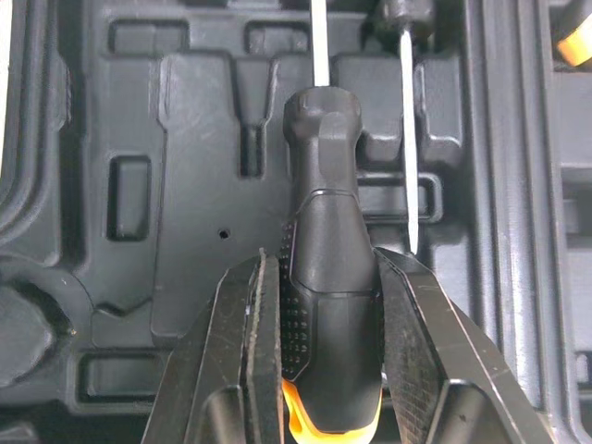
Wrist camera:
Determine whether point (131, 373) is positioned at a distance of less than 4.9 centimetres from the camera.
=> No
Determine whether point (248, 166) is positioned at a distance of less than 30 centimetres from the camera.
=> Yes
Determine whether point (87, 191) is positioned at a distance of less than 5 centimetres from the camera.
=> No
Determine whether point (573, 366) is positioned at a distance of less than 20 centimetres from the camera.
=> Yes
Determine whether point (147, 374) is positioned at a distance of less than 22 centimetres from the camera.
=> Yes
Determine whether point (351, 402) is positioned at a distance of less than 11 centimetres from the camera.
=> Yes
